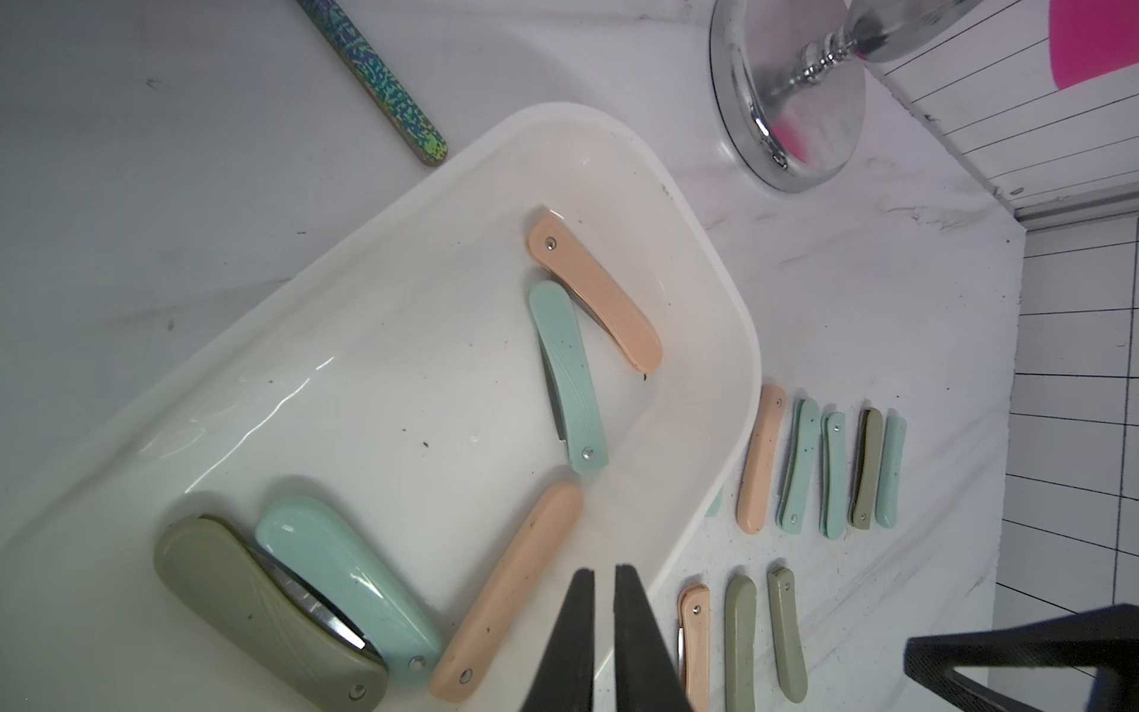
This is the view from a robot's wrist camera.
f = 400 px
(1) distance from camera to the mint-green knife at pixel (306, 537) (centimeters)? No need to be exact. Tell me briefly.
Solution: The camera is 15 cm from the mint-green knife at pixel (306, 537).
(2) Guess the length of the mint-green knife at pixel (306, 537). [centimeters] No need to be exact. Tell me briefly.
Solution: It's about 9 cm long.
